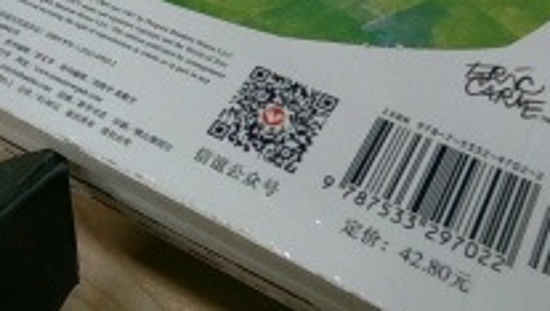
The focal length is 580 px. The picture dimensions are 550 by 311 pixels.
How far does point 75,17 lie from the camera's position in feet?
0.294

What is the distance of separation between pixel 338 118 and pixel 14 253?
43mm

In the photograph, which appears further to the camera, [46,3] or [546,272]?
[46,3]

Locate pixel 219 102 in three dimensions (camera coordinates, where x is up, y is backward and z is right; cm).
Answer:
(0.7, -8.0, -0.8)

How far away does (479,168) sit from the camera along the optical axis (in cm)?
7.3

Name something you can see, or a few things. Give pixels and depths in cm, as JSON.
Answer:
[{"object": "book", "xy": [288, 38], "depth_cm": 8.5}]

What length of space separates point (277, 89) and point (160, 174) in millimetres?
20

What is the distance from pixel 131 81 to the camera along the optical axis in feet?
0.272

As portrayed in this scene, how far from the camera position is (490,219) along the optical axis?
7.0 centimetres

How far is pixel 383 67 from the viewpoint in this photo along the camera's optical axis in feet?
0.266

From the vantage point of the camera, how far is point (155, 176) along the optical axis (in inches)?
2.94

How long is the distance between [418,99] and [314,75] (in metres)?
0.015

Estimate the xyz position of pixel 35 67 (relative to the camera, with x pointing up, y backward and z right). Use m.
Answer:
(0.013, -0.085, -0.035)

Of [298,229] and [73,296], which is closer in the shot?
[298,229]

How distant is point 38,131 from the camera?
0.081 m

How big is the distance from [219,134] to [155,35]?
21 mm

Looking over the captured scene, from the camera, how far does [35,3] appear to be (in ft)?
0.301
